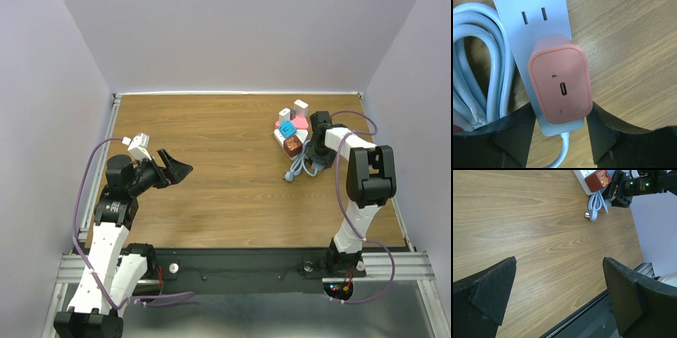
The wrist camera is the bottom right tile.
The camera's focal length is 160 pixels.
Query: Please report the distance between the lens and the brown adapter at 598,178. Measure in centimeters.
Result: around 48.9 centimeters
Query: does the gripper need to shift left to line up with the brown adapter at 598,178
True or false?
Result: false
